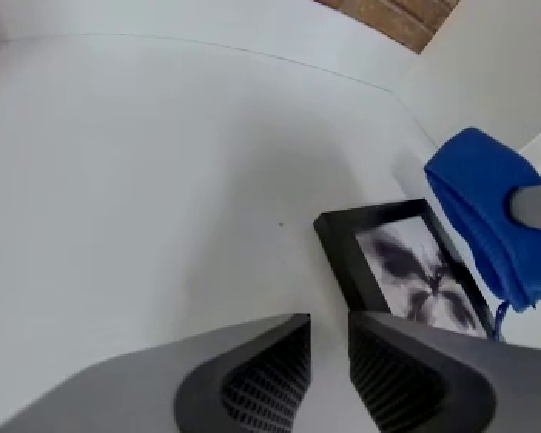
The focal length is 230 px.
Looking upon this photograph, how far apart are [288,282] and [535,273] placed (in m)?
0.150

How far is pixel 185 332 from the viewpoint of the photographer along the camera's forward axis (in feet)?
0.325

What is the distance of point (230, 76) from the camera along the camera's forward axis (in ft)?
0.666

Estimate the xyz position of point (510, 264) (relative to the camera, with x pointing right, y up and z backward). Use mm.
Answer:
(144, -35, -96)

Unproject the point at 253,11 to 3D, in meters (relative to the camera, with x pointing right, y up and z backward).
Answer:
(-0.030, 0.223, -0.206)

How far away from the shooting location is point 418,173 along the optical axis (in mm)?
220

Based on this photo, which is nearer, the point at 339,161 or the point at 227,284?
the point at 227,284

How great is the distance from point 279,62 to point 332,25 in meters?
0.085

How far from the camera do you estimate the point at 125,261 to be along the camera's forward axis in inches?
4.04

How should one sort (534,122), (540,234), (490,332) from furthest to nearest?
(534,122) > (490,332) > (540,234)

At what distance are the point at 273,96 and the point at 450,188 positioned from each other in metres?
0.175

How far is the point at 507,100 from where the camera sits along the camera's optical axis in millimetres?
170

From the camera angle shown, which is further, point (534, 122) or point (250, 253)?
point (534, 122)

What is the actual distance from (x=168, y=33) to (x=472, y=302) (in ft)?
1.243

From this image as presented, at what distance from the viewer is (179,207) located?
125 millimetres

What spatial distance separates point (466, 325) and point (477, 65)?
0.325 metres

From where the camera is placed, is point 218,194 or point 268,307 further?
point 218,194

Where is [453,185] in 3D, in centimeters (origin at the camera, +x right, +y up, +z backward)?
(12.3, 1.9, -12.6)

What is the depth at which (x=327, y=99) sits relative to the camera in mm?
237

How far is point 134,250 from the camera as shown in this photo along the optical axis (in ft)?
0.349

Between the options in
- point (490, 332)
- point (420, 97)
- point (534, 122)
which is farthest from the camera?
point (420, 97)

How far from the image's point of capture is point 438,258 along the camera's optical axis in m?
0.143

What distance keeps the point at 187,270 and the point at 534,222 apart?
190 mm
